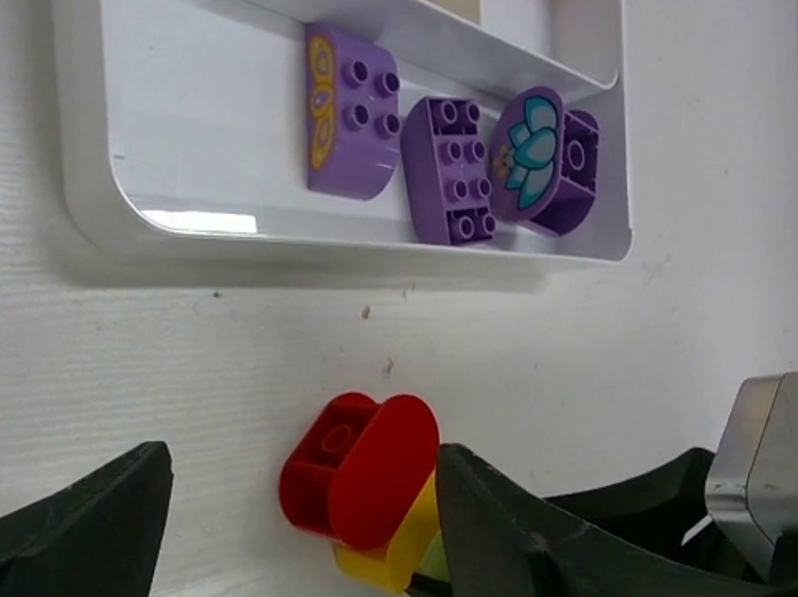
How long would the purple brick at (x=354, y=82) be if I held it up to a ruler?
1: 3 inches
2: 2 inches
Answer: 2
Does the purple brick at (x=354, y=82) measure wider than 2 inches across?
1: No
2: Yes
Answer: 1
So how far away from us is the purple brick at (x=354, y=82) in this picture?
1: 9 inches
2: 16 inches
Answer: 1
